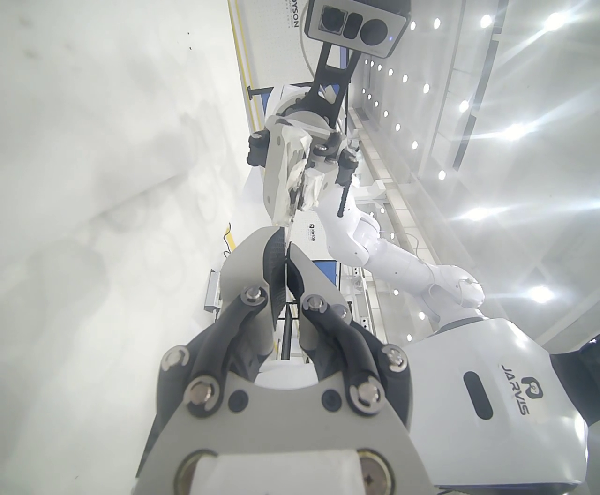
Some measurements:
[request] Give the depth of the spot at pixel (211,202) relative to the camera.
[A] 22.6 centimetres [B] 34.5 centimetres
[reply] [B]
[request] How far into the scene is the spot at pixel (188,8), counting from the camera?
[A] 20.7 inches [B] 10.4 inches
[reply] [B]
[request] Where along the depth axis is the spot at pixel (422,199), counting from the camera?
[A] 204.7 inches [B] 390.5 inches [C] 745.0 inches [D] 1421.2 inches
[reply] [A]
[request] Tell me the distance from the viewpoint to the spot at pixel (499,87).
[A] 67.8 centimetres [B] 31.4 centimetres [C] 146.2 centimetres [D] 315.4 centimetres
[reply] [D]
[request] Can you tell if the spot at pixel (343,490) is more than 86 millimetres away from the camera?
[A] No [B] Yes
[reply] [A]
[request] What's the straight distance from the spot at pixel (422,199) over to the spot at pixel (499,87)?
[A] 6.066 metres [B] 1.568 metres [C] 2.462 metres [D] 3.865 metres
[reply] [C]
